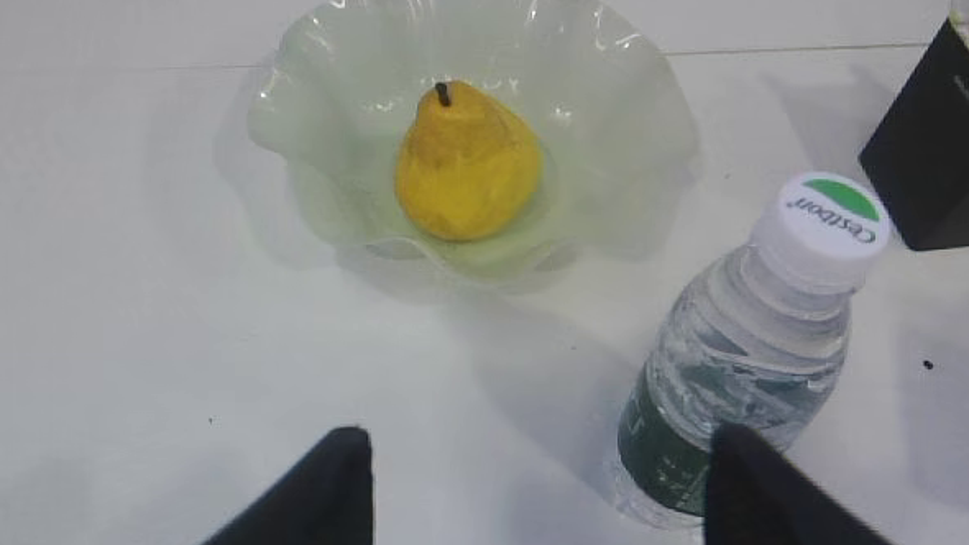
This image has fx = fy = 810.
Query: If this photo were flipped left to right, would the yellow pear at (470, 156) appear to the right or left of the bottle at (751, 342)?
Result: Right
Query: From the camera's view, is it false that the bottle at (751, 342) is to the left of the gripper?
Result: Yes
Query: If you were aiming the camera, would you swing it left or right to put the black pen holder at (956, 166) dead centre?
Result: Right
